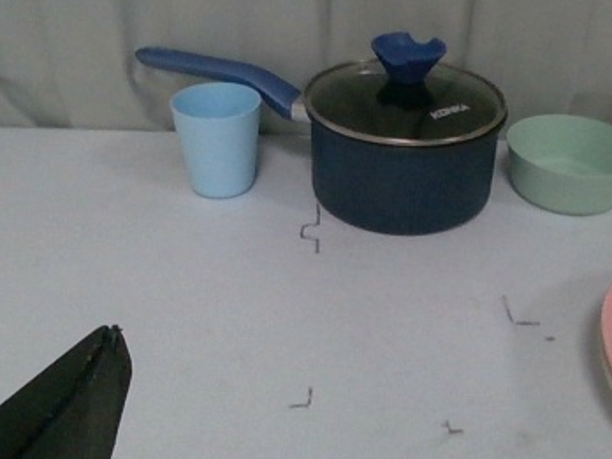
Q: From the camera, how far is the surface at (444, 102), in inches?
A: Close to 21.9in.
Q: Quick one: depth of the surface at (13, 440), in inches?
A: Around 3.1in.
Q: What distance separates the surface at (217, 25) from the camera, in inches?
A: Close to 24.9in.
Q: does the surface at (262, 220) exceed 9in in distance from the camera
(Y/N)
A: Y
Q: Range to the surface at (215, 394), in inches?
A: About 17.4in.
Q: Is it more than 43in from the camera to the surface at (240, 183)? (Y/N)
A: N
